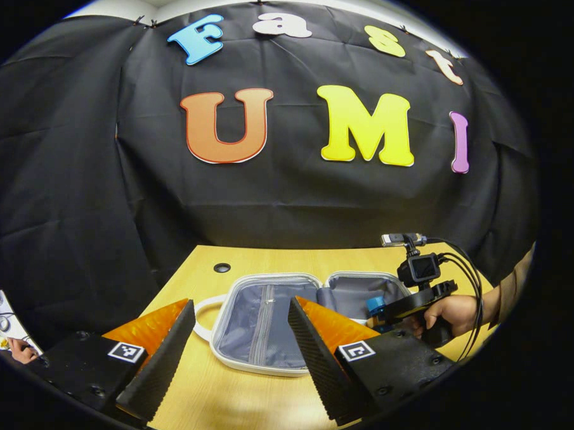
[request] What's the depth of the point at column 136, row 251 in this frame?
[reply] 55.2cm
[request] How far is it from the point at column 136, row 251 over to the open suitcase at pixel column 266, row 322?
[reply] 55.0cm
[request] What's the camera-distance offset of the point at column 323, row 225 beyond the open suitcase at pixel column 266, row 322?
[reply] 33.7cm
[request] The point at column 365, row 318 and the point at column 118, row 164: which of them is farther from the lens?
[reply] the point at column 118, row 164
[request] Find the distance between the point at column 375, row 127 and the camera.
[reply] 54.5cm
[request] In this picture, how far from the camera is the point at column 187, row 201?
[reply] 60.1cm
